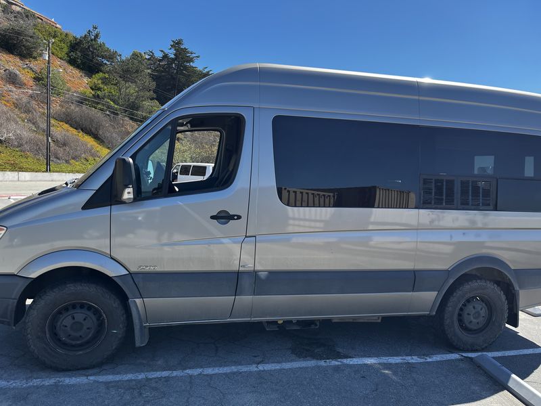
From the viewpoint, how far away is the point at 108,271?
3.14 metres

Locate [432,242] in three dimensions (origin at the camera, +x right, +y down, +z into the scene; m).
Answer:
(1.58, 0.39, 3.69)

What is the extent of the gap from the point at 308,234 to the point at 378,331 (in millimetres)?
1802

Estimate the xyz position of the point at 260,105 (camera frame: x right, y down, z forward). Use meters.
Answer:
(-0.09, -0.87, 3.39)

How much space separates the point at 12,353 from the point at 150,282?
156 centimetres

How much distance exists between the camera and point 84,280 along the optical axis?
3215 millimetres

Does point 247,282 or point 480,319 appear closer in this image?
point 247,282

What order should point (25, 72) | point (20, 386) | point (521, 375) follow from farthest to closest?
point (25, 72) > point (521, 375) > point (20, 386)

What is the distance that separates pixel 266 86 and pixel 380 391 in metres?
2.80

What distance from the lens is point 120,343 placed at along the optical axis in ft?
11.0

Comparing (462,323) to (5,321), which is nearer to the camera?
(5,321)

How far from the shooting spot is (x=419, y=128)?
12.1ft

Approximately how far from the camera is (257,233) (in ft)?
10.9

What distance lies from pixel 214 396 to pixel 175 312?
0.77 m

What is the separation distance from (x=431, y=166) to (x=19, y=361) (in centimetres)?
423

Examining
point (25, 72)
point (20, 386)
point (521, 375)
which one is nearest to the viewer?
point (20, 386)

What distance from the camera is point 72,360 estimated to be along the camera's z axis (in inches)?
127

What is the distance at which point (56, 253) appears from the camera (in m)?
3.06

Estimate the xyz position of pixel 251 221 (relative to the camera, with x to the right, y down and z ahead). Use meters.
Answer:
(-0.17, 0.16, 3.29)

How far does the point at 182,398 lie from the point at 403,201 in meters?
2.58

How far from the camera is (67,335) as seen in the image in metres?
3.21

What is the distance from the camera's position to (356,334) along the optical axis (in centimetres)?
427

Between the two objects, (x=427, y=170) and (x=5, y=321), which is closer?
(x=5, y=321)
